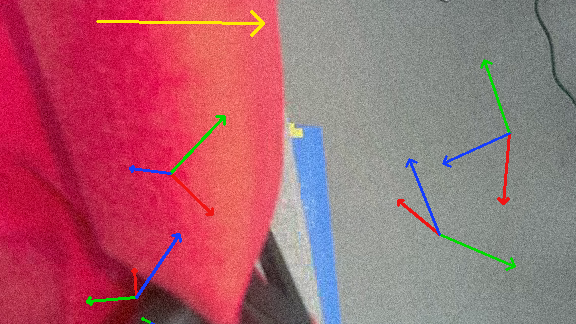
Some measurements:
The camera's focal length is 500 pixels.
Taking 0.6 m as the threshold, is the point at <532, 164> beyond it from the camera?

yes

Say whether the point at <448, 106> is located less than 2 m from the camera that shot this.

yes

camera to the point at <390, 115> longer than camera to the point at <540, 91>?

no

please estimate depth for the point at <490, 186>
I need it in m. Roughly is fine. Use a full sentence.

In camera coordinates, the point at <490, 186> has a depth of 0.95 m.

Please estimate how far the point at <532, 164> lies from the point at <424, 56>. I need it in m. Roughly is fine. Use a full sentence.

The distance of the point at <532, 164> from the point at <424, 56> is about 0.30 m.

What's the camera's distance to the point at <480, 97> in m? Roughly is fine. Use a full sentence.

From the lens, the point at <480, 97> is about 0.97 m away.

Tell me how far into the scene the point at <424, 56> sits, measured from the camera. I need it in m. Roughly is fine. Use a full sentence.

The camera is separated from the point at <424, 56> by 0.91 m.

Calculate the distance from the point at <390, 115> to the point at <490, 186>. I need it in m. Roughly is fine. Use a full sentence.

A straight line from the point at <390, 115> to the point at <490, 186> would be 0.24 m long.

